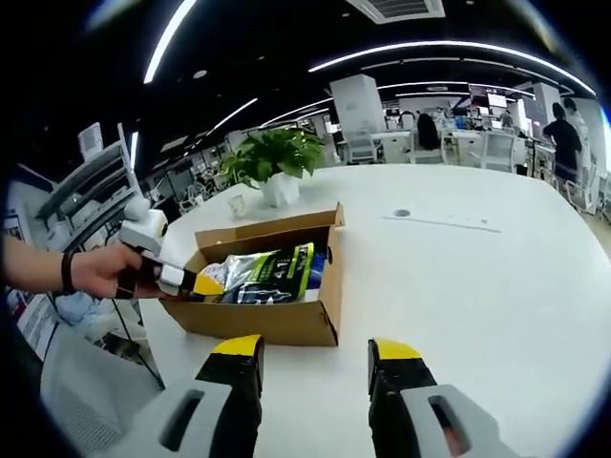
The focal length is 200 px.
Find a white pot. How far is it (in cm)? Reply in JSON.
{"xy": [281, 191], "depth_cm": 71.3}
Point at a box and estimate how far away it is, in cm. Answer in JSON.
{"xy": [296, 323], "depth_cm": 20.6}
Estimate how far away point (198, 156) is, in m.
5.101
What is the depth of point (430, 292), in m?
0.250
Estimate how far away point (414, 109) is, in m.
4.631
